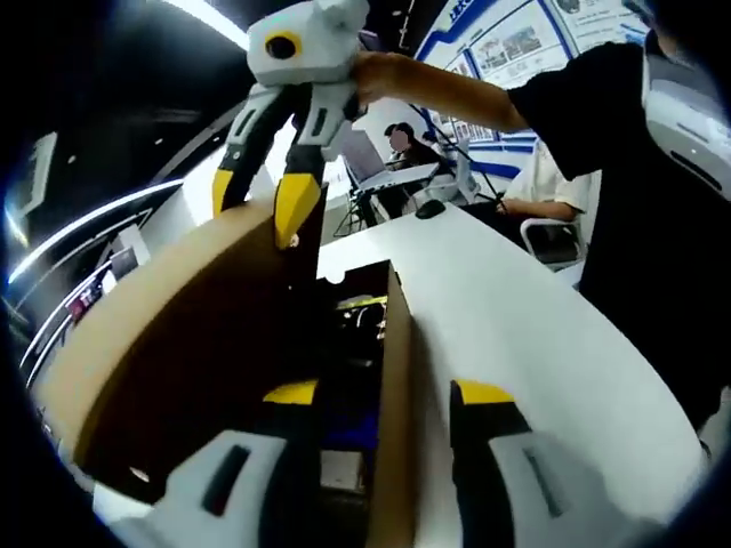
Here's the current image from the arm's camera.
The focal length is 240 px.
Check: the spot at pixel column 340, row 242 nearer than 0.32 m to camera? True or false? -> False.
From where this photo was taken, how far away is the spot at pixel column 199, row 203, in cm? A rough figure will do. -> Roughly 382 cm.
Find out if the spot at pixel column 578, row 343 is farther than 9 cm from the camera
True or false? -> True.
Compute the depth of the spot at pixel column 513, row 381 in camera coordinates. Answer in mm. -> Roughly 193 mm.
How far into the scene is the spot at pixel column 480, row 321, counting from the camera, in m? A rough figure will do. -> Roughly 0.28 m.
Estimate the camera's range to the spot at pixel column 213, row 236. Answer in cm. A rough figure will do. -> Roughly 10 cm.
